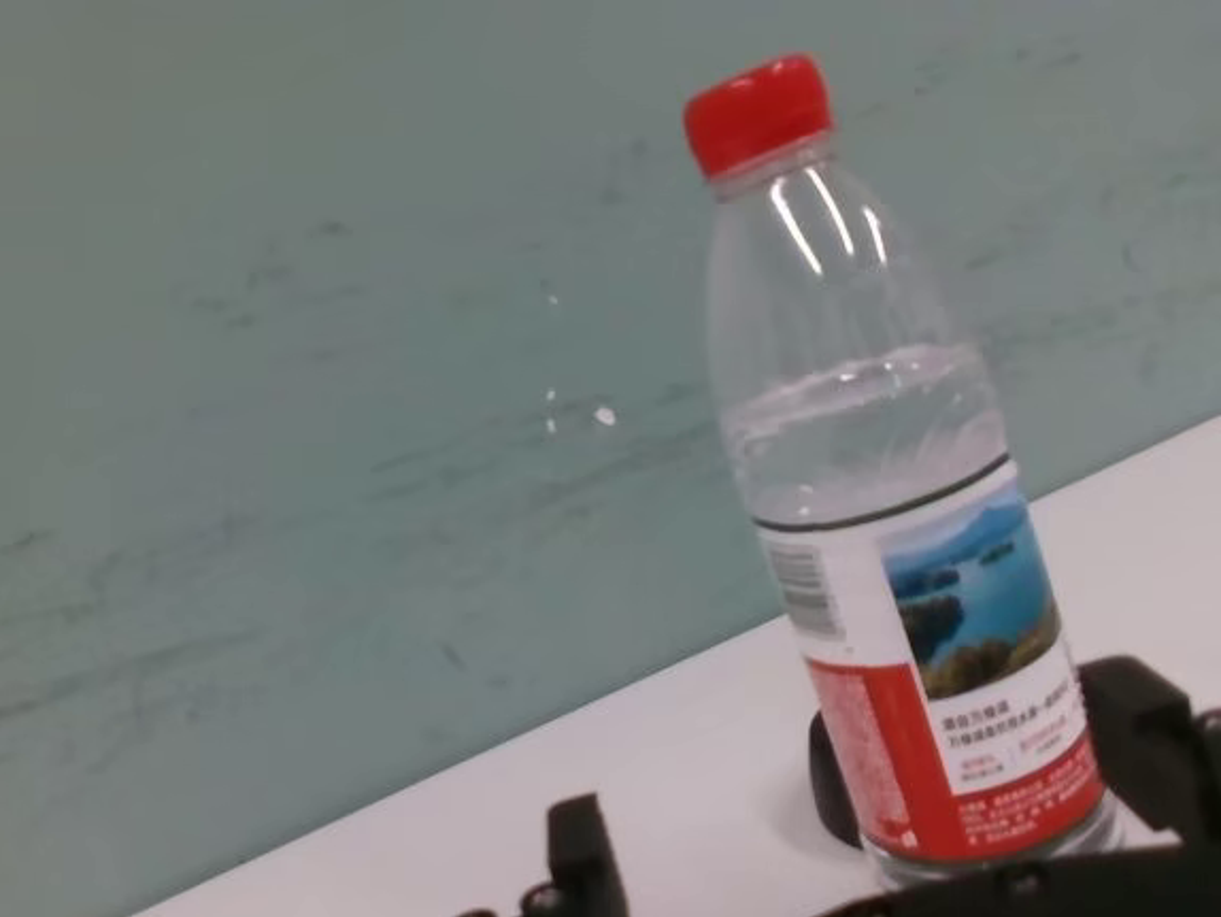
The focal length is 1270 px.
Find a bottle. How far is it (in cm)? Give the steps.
Position in the image: (881, 490)
Opposite edges: (746, 506), (1006, 438)
Size in the image = sqrt((1006 - 746)^2 + (506 - 438)^2) = 269 px
Real size ≈ 6.1 cm
Depth = focal length * real size / size in the image = 1270 * 6.1 / 269 = 28.8 cm
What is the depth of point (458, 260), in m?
0.560
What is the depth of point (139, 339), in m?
0.523
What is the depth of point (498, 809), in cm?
52.4
